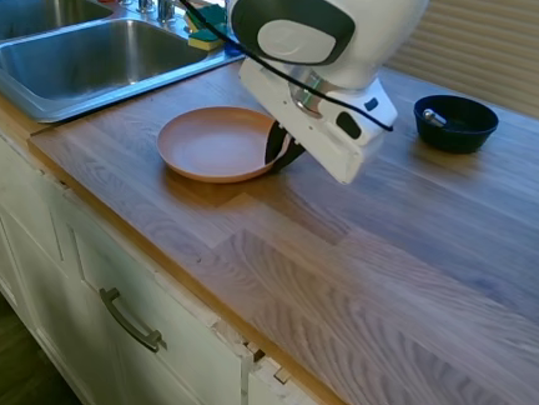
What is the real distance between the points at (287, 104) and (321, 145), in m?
0.063
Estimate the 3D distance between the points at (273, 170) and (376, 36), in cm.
27.4
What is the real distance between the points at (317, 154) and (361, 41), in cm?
17.3
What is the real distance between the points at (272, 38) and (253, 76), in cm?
17.6
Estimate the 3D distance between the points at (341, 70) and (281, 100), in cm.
11.9
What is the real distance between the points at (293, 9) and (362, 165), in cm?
20.6
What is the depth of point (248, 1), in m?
0.416
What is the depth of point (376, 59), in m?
0.466
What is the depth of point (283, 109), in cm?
59.2
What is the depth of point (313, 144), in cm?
58.2
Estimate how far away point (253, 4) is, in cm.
41.4
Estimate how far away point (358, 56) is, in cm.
46.4
